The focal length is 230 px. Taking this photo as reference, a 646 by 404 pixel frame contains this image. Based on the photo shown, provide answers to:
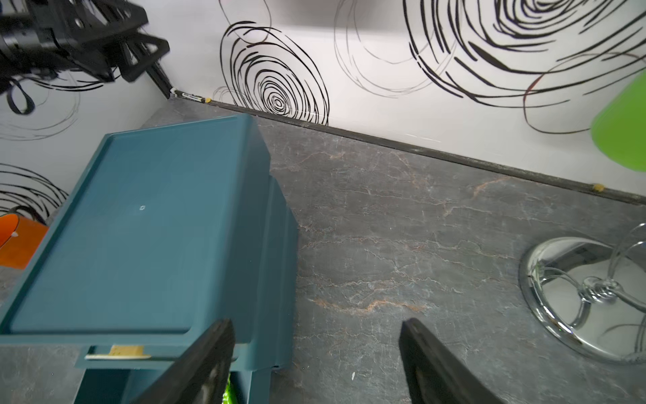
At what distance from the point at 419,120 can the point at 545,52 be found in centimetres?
18.7

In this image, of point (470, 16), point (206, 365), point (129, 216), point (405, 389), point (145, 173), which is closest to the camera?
point (206, 365)

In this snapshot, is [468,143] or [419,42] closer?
[419,42]

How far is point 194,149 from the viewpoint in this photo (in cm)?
23.4

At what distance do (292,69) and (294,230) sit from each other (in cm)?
34.6

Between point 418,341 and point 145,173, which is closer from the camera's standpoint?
point 418,341

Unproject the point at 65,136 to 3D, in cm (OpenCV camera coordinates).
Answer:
(-65.8, -15.7, 59.1)

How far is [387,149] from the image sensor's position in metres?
0.482

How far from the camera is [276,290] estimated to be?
0.274 meters

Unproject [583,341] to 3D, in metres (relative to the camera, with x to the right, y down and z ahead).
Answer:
(0.324, 0.159, 0.274)

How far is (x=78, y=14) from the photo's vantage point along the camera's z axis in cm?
24.4

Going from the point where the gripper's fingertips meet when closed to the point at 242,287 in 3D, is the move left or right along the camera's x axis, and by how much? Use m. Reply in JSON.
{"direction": "left", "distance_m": 0.064}

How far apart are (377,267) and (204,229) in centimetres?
27.6

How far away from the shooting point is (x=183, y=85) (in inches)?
29.23

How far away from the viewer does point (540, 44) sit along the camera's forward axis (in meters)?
0.300

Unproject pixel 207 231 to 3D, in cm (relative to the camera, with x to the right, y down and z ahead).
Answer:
(-9.0, 2.3, 18.5)

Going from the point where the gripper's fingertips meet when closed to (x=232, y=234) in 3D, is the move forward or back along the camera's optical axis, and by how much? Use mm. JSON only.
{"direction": "forward", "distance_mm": 92}

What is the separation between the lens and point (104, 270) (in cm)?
18.3

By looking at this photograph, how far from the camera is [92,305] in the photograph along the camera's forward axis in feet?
0.556

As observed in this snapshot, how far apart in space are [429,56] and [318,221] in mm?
319

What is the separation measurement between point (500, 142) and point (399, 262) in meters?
0.284

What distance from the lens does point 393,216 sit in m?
0.408

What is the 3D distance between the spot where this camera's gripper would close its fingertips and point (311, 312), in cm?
28.0

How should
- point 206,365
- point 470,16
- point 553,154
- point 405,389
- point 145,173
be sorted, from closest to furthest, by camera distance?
point 206,365 < point 145,173 < point 405,389 < point 470,16 < point 553,154

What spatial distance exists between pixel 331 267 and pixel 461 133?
34.6cm

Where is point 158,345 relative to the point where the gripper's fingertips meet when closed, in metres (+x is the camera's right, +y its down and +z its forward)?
(-0.103, 0.036, 0.050)

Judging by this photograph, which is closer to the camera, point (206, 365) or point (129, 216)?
point (206, 365)
